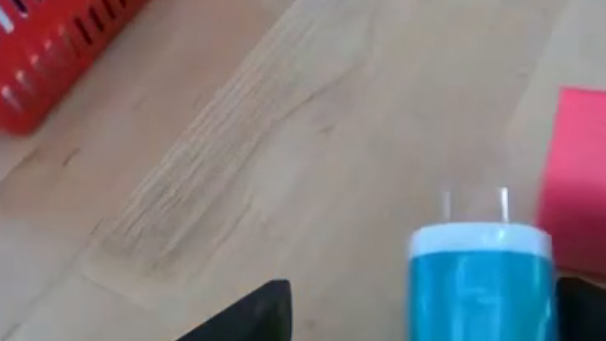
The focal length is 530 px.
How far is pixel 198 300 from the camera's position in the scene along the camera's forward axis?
0.140m

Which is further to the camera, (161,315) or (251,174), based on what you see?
(251,174)

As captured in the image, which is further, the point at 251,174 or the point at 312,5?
the point at 312,5

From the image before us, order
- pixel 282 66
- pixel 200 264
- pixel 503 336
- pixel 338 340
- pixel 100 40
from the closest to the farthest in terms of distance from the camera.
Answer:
pixel 503 336, pixel 338 340, pixel 200 264, pixel 282 66, pixel 100 40

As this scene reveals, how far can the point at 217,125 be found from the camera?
0.177 meters

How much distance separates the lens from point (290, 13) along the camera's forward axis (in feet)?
0.663

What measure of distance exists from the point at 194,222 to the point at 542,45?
0.393 feet

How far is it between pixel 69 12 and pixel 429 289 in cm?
16.1

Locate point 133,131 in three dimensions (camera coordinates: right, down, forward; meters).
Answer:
(-0.055, -0.012, 0.185)

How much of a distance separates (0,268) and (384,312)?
114mm

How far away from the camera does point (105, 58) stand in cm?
21.3

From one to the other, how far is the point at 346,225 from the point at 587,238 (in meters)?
0.061

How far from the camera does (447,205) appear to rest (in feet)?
0.449

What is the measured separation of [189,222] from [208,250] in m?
0.012

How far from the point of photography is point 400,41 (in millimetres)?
179

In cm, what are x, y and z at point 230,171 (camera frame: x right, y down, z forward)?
(-2.1, 0.0, 16.4)

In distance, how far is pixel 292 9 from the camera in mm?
204

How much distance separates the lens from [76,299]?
0.495ft

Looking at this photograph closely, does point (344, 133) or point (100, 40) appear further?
point (100, 40)

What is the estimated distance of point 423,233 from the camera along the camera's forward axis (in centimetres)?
10.2

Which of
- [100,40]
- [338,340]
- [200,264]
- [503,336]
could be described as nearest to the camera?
[503,336]

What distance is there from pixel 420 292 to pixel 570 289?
0.029 m

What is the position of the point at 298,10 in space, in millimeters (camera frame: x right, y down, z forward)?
(-1, -59, 202)
